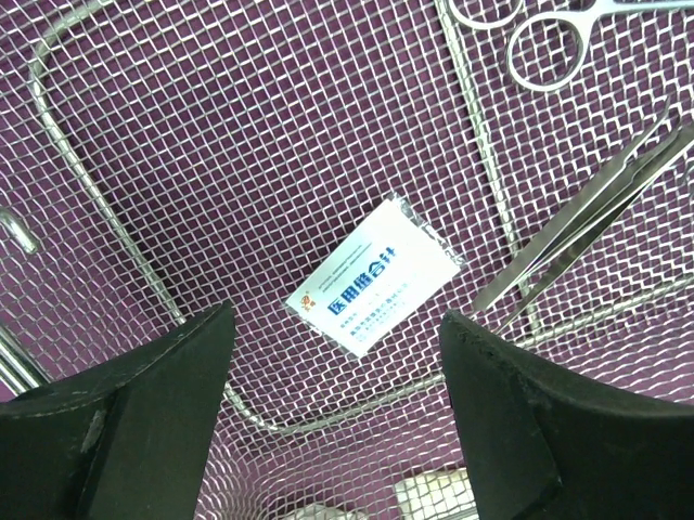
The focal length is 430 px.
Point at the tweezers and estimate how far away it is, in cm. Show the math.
Pixel: (618, 184)
Edge pixels: (569, 201), (600, 233)
Size in the image = sqrt((600 - 569)^2 + (233 - 201)^2) = 45 px
True size ≈ 1.9 cm
Distance from the camera = focal length * true size / size in the image = 430 * 1.9 / 45 = 18.2 cm
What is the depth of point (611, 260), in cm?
20.0
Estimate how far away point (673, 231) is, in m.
0.195
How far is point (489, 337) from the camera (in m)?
0.111
